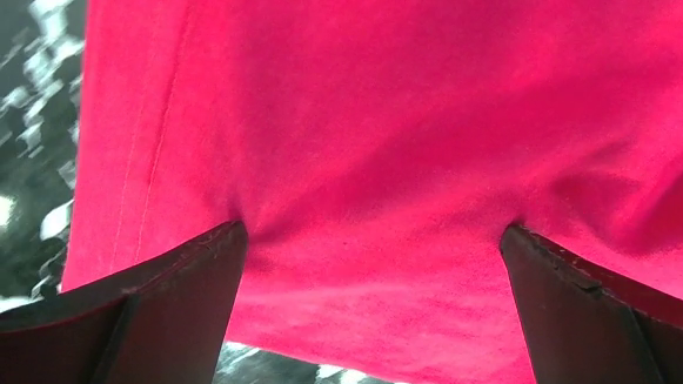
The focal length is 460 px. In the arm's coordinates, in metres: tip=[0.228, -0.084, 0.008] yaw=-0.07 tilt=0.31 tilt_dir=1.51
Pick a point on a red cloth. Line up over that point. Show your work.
Red cloth: at (382, 76)
Spot straight below the gripper: (372, 239)
Error right in the image ~ 0.002 m
Error up in the image ~ 0.053 m
Image right, in the arm's axes = (cos(yaw), sin(yaw)) = (cos(-0.07), sin(-0.07)) = (0.998, -0.070)
Image up, in the arm's axes = (-sin(yaw), cos(yaw)) = (0.070, 0.998)
Move = error right * image right + error up * image up = 0.002 * (0.998, -0.070) + 0.053 * (0.070, 0.998) = (0.006, 0.053) m
Target = tip + move = (0.228, -0.084) + (0.006, 0.053) = (0.234, -0.031) m
Distance to move = sqrt(0.006**2 + 0.053**2) = 0.053 m
Already lined up (within 0.02 m)? 0.053 >= 0.02, so no
